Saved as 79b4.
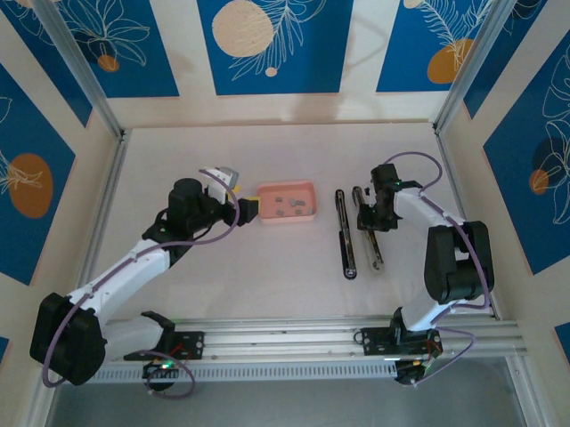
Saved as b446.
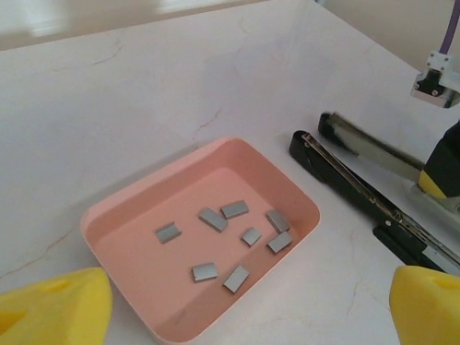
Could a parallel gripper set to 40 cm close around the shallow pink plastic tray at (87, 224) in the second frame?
Yep.
